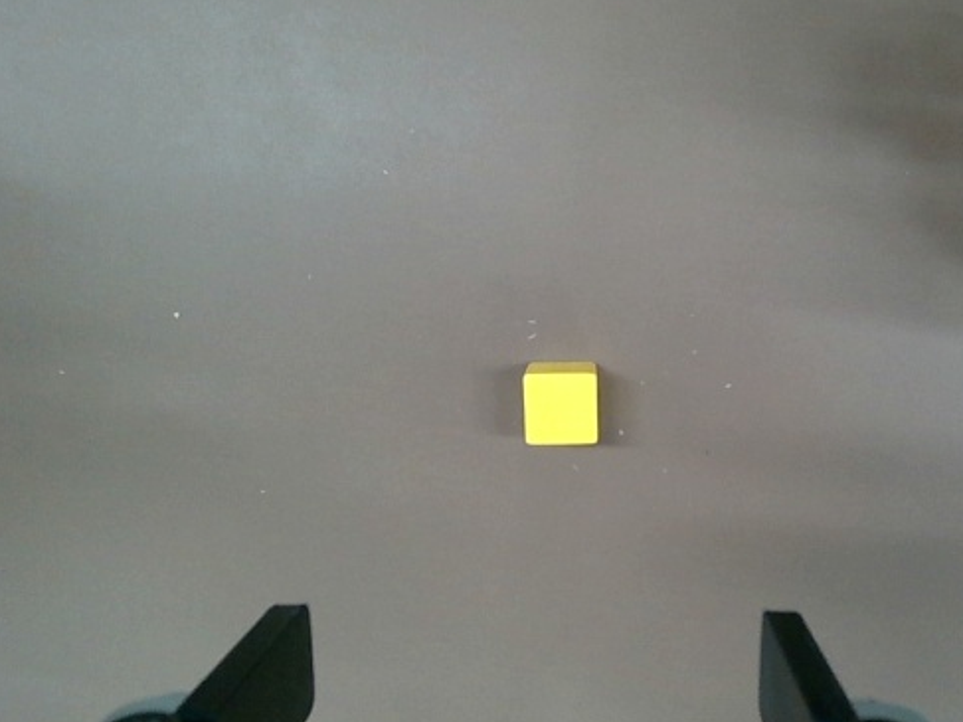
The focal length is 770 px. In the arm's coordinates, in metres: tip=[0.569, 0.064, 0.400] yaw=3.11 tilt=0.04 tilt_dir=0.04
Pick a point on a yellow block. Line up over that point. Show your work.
Yellow block: at (560, 388)
Spot straight below the gripper: (593, 376)
Gap right in the image ≈ -0.023 m
Gap up in the image ≈ -0.009 m
Image right, in the arm's axes = (cos(yaw), sin(yaw)) = (cos(3.11), sin(3.11)) = (-1.000, 0.032)
Image up, in the arm's axes = (-sin(yaw), cos(yaw)) = (-0.032, -1.000)
Move = gap right × image right + gap up × image up = -0.023 × (-1.000, 0.032) + (-0.009) × (-0.032, -1.000) = (0.023, 0.008) m
New position = tip + move = (0.569, 0.064) + (0.023, 0.008) = (0.592, 0.072) m
Distance to move = √(0.023² + 0.008²) = 0.024 m
Lined up to begin with (within 0.02 m)? 0.024 ≥ 0.02, so no
